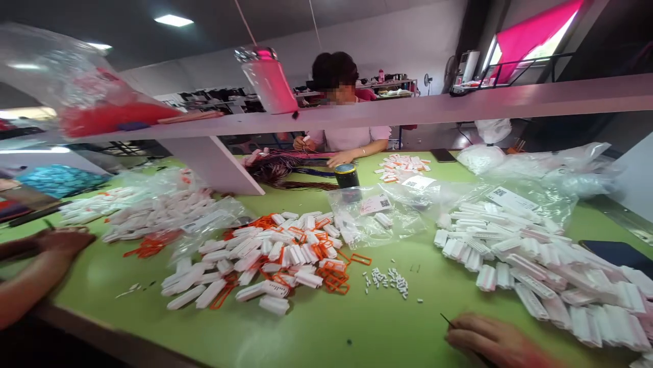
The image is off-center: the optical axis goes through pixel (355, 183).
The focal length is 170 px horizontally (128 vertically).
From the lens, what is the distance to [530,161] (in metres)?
0.582

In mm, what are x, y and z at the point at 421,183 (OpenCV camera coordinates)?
(178, 1, 451)

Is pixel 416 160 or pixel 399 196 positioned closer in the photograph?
pixel 399 196

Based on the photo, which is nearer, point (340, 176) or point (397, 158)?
point (340, 176)

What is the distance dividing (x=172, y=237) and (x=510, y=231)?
0.903 meters

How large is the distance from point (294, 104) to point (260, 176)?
0.518 m

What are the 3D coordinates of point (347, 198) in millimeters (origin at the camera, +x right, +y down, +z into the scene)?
(-23, 60, 483)

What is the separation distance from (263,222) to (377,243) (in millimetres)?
343

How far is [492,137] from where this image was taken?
61.8 cm

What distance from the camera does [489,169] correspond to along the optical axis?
0.598m

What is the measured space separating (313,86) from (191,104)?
281.1cm

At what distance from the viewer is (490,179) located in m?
0.547

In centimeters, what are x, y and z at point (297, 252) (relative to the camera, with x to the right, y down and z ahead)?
(-12.8, 20.4, 36.8)

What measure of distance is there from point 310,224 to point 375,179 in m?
0.328

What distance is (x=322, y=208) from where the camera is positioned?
21.44 inches

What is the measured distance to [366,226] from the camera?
0.441 m

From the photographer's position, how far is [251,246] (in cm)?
38.7

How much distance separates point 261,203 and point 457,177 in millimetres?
723

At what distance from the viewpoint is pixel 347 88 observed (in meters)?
0.800

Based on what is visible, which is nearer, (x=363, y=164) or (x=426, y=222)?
(x=426, y=222)

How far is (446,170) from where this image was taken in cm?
65.4
